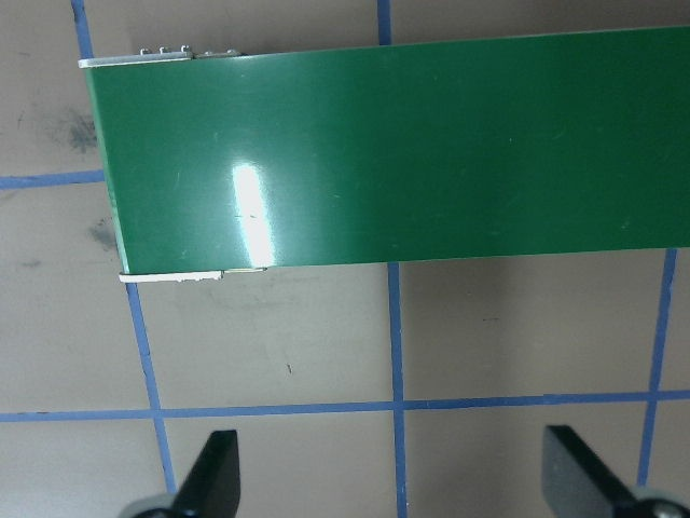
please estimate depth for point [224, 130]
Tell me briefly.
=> Point [224, 130] sits about 35.3 cm away.
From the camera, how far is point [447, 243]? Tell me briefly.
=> That's 36.7 cm.
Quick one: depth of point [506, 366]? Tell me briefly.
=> It's 46.9 cm away.
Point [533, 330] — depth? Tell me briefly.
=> Roughly 45.8 cm from the viewpoint.
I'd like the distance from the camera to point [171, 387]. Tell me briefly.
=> Around 49.0 cm.
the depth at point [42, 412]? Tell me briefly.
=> Depth: 50.4 cm.
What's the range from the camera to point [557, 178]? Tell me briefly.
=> About 35.5 cm.
